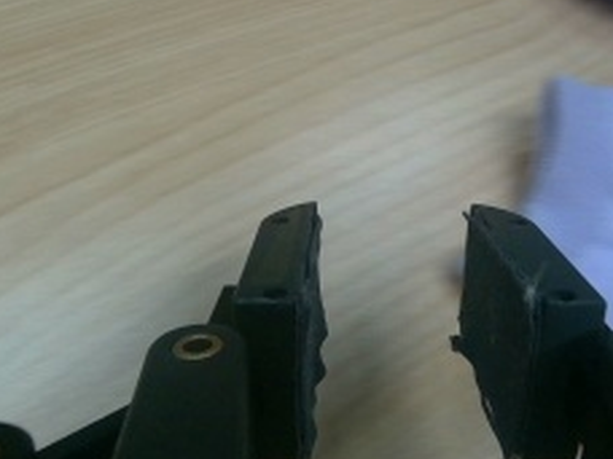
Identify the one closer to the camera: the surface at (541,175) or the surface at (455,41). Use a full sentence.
Measured from the camera, the closer of the surface at (541,175) and the surface at (455,41) is the surface at (541,175).

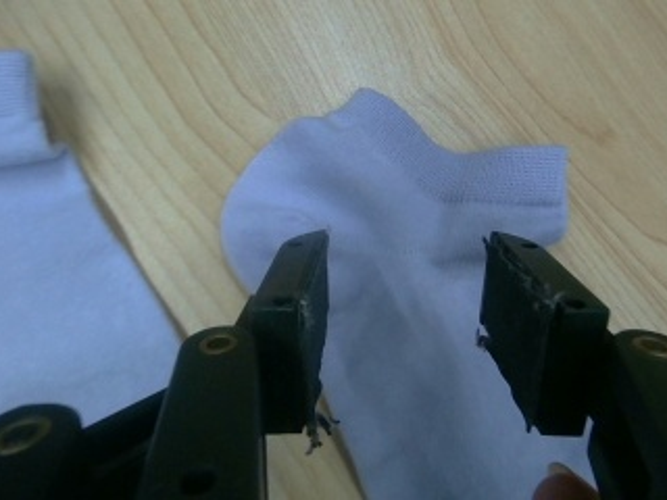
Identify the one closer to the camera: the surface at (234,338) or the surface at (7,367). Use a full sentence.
Measured from the camera, the closer of the surface at (234,338) and the surface at (7,367) is the surface at (234,338).

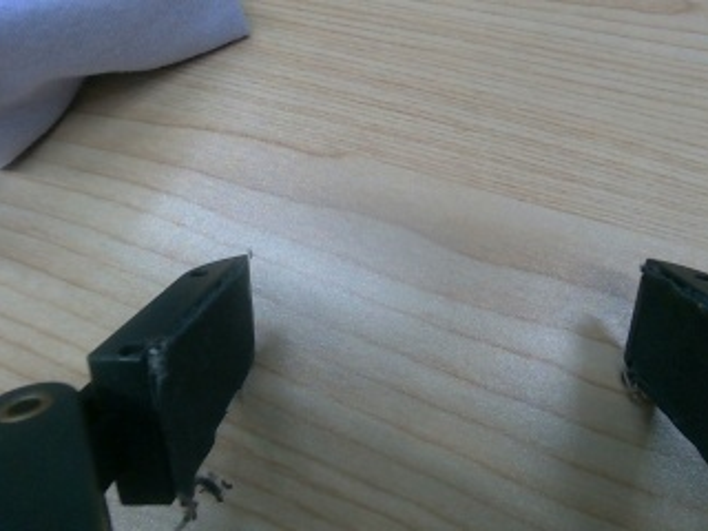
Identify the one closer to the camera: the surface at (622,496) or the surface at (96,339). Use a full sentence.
Measured from the camera, the closer of the surface at (622,496) and the surface at (96,339) is the surface at (622,496).

